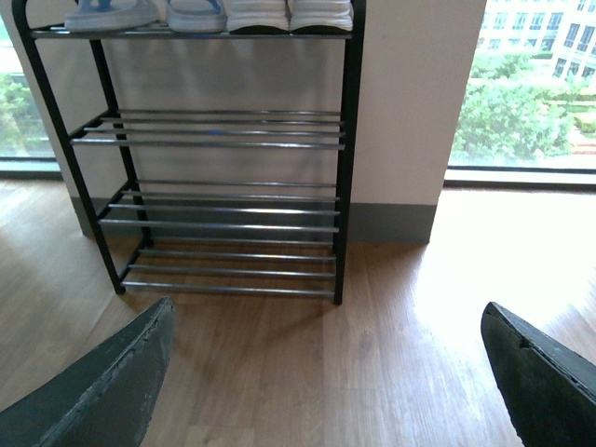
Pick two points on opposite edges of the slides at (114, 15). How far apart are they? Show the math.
Physical size ≈ 12.8 cm
Edges: (68, 15), (157, 15)
Size in pixels = 157 - 68 = 89 px
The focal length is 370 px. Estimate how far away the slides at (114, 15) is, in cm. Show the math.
Depth = focal length · physical size / size in pixels = 370 · 12.8 / 89 = 53.2 cm
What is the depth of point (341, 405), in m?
0.62
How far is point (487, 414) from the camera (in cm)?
60.5
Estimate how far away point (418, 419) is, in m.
0.60
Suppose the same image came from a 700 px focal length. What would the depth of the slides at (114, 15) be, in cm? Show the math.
Depth = focal length · physical size / size in pixels = 700 · 12.8 / 89 = 100.7 cm
